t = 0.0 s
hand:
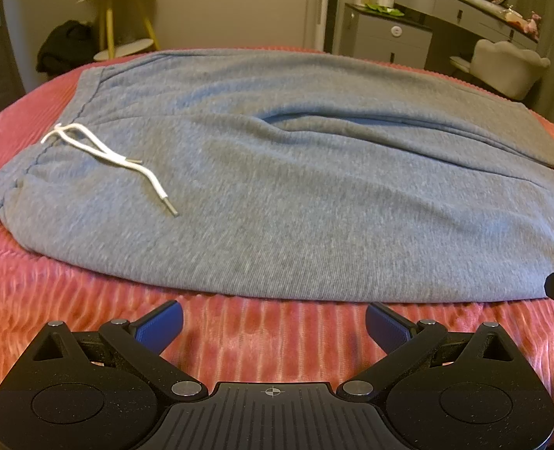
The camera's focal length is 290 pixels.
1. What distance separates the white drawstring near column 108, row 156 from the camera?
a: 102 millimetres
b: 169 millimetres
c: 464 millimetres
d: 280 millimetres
d
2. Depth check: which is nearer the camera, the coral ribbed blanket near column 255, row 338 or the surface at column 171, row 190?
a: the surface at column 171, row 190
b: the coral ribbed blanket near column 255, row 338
b
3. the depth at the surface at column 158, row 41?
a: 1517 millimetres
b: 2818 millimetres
a
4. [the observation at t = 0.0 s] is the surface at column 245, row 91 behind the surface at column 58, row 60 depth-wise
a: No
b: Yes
a
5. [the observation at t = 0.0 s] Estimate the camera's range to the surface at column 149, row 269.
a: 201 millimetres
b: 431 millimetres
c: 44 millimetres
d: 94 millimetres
a
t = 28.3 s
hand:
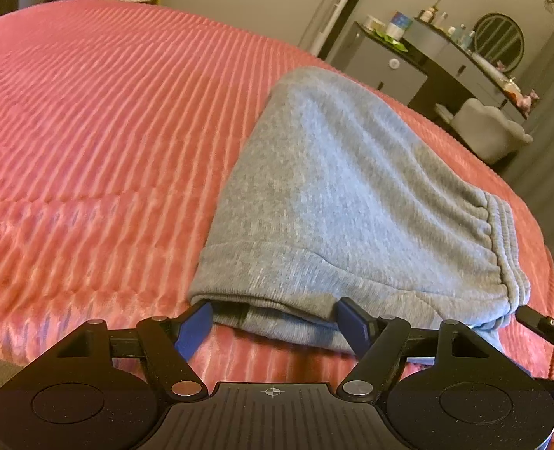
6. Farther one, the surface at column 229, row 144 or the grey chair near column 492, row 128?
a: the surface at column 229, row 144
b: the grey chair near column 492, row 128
b
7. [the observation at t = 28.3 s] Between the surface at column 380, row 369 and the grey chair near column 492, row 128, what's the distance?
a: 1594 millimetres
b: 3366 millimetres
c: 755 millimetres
a
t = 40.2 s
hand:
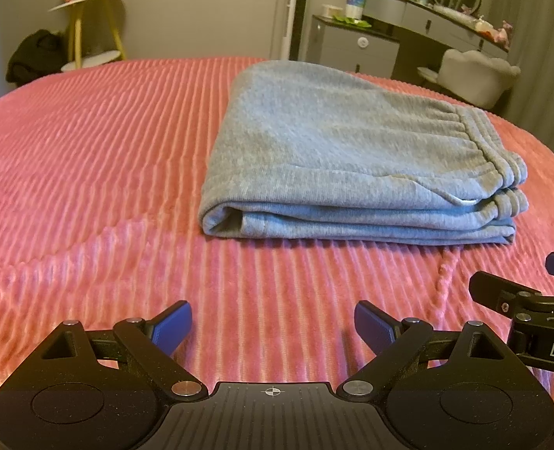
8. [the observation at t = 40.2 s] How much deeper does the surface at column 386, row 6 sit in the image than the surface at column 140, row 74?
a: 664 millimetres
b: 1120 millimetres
a
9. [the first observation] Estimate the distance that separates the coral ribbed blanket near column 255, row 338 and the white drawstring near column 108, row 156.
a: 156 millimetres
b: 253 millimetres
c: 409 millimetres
b
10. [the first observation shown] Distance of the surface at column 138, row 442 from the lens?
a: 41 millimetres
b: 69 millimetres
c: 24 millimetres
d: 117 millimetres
a
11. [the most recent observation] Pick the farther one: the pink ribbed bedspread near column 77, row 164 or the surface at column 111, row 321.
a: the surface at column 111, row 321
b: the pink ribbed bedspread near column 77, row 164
b
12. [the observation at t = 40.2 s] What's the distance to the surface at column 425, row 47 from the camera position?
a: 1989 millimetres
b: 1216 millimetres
b
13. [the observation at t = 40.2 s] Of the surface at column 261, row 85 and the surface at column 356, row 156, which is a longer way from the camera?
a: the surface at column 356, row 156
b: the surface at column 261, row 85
b
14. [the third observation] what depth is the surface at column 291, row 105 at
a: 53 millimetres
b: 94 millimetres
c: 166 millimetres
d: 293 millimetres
d
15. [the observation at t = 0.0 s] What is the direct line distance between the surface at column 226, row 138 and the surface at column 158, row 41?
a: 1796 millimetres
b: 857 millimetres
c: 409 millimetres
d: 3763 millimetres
a
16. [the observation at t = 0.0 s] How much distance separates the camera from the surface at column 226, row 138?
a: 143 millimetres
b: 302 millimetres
b
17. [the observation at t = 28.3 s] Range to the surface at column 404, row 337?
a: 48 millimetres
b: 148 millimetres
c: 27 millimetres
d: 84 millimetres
d
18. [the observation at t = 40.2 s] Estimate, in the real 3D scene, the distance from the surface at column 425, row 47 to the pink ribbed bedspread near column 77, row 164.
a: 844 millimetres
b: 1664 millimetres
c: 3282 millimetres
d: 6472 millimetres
b
